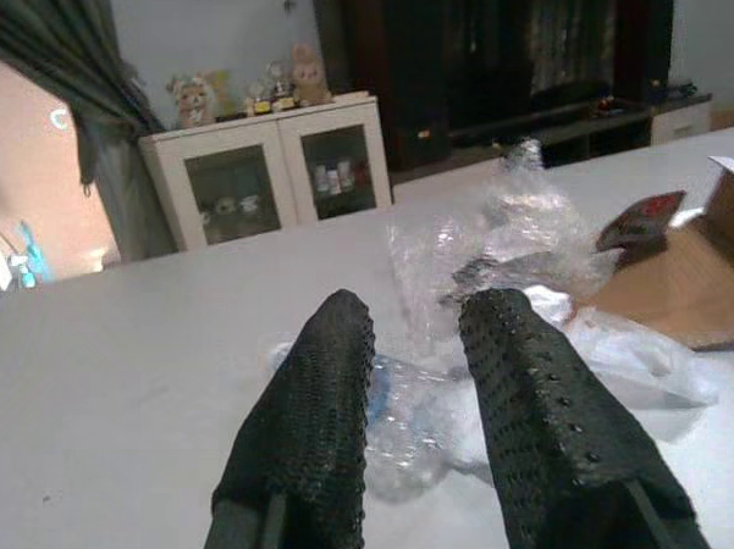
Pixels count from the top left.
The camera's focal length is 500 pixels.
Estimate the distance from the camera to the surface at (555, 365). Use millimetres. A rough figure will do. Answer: 70 millimeters.
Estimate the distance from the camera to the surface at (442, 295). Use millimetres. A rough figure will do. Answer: 394 millimeters.
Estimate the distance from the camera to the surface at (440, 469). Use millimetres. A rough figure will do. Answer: 239 millimeters.
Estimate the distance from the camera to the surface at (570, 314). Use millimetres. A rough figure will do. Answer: 329 millimeters.
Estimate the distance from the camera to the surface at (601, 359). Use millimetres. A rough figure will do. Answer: 284 millimeters.
